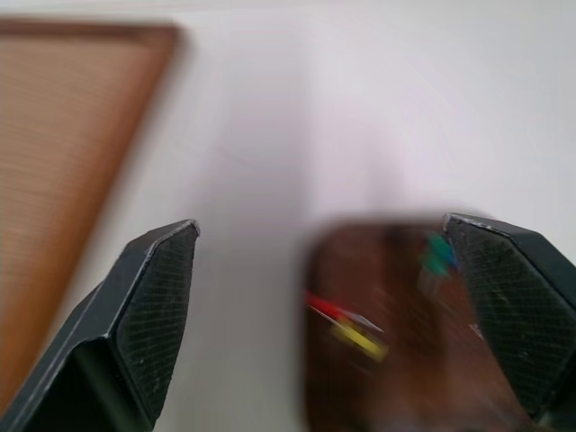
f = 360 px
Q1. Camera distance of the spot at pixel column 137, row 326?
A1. 6.3 cm

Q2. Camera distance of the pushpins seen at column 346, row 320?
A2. 12.9 cm

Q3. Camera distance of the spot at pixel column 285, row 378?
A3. 12.3 cm

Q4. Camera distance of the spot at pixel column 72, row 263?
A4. 14.6 cm

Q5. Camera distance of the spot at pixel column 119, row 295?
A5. 6.2 cm

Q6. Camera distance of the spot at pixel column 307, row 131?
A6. 18.6 cm

